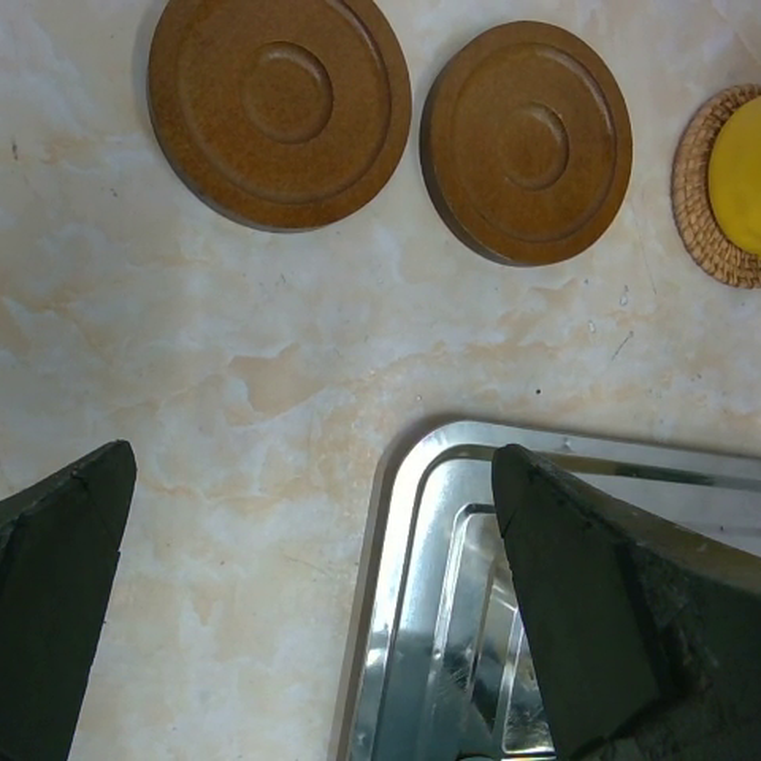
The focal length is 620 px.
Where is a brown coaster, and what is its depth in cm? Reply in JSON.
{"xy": [281, 95], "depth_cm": 25.1}
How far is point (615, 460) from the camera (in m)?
0.315
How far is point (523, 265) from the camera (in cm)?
29.2
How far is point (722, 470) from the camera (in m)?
0.336
